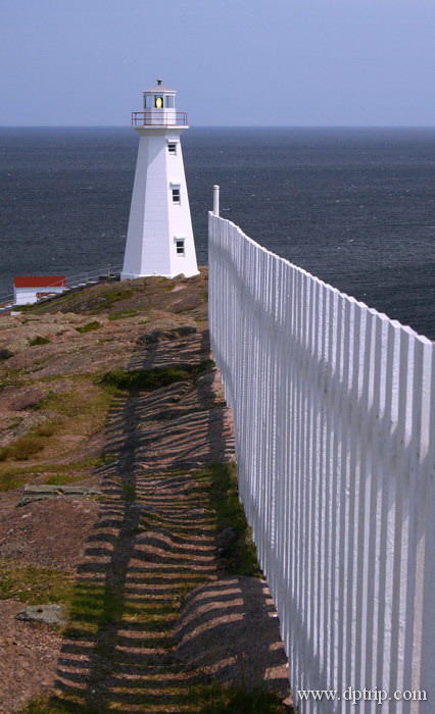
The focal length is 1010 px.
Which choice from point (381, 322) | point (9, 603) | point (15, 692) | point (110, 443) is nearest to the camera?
point (381, 322)

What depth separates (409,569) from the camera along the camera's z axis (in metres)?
3.33

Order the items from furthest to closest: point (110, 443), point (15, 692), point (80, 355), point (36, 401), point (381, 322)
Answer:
point (80, 355)
point (36, 401)
point (110, 443)
point (15, 692)
point (381, 322)

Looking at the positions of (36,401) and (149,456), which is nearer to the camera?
(149,456)

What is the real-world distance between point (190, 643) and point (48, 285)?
41500 mm

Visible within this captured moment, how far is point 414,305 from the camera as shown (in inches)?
1763

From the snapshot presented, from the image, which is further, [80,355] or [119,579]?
[80,355]

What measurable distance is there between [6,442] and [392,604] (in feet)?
31.4

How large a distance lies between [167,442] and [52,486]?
1995 millimetres

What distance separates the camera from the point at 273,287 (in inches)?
244

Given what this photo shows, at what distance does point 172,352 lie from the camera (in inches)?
604

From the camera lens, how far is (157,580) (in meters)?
6.88

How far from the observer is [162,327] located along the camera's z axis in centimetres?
1875

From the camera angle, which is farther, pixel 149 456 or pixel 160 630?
pixel 149 456

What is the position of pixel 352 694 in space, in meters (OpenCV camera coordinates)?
(0.54, 1.36, 4.05)

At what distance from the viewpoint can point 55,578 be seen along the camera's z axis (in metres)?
6.96

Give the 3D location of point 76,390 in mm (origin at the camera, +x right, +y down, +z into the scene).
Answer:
(-2053, 482, 14648)

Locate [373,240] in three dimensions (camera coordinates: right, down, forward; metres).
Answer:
(11.18, -8.39, 72.44)

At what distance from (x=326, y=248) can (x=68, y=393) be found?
55391 millimetres

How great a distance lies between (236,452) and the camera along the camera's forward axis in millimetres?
8625

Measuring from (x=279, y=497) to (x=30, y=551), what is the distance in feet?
7.79

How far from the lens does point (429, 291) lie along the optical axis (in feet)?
156

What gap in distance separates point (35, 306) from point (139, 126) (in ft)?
30.6
